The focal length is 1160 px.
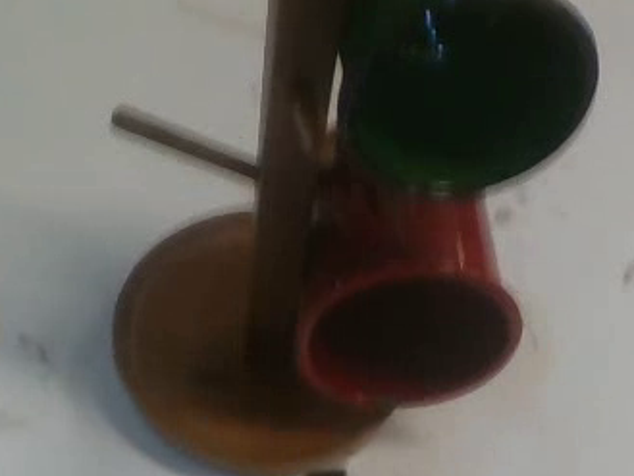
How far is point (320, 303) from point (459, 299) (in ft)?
0.295

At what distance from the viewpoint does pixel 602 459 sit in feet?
1.894

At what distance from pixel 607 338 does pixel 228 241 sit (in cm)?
21.0

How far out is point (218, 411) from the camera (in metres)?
0.557

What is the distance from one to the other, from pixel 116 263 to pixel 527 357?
222 mm

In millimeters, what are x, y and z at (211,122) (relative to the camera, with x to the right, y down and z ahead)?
(-61, -67, 682)

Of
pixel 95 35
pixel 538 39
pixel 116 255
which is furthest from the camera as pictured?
pixel 95 35

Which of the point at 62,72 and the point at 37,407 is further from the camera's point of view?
the point at 62,72

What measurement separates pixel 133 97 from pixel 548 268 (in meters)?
0.257

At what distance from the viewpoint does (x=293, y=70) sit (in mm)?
412

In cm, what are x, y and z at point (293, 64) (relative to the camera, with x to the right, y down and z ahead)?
(-0.8, -6.0, 41.0)

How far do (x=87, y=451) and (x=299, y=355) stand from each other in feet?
0.404

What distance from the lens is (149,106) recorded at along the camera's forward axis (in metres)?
0.684

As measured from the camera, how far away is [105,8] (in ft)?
2.378

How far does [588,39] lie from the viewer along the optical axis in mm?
382

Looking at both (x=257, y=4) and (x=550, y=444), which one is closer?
(x=550, y=444)

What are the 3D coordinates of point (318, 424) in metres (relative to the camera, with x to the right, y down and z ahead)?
(0.001, 0.090, 0.558)

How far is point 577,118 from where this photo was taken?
404 millimetres

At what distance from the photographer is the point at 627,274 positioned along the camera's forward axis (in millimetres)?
647

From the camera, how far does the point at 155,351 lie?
570mm

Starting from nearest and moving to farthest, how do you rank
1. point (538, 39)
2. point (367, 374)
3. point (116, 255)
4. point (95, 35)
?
point (538, 39)
point (367, 374)
point (116, 255)
point (95, 35)

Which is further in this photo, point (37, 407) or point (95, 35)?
point (95, 35)

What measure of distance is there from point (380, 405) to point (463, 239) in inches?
4.04
